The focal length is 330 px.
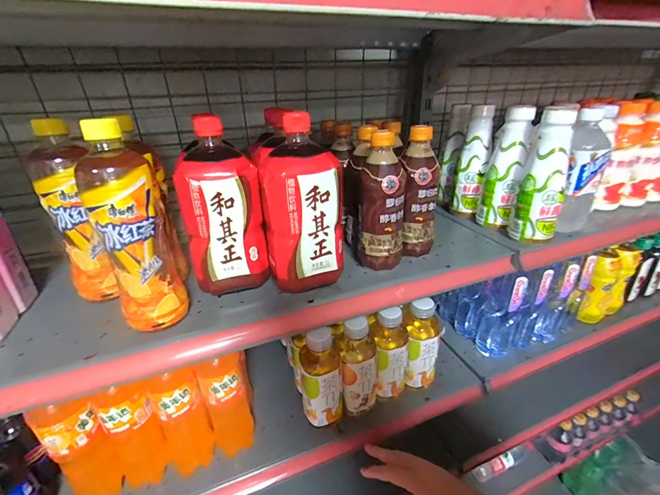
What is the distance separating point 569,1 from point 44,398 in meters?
0.710

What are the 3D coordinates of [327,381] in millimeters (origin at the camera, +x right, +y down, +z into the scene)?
(-4, 208, 505)

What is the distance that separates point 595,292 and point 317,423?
2.242 feet

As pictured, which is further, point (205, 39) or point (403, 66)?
point (403, 66)

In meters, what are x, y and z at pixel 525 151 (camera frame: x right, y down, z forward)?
(0.314, -0.154, 0.526)

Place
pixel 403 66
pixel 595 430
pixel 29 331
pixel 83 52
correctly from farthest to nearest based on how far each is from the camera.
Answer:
pixel 595 430 → pixel 403 66 → pixel 83 52 → pixel 29 331

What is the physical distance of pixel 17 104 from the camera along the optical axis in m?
0.446

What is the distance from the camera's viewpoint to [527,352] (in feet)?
2.282

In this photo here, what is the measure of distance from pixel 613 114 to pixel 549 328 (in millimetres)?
459

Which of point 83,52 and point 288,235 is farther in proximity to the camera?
point 83,52

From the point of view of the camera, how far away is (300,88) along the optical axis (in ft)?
1.895

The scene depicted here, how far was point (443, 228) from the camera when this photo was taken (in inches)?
22.31

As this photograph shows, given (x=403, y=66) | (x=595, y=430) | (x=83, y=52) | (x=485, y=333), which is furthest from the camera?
(x=595, y=430)

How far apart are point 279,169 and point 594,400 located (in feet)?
4.059

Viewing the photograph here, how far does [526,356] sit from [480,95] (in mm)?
581

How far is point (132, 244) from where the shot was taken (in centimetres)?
31.8

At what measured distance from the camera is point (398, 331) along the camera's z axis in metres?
0.556

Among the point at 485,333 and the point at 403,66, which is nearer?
the point at 403,66

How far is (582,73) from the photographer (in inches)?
35.30

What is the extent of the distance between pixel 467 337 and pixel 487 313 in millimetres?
78

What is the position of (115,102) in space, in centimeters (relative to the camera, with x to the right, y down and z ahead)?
(-31.9, -21.5, 48.5)

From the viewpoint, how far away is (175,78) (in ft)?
1.625

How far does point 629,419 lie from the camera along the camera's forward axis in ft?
3.787
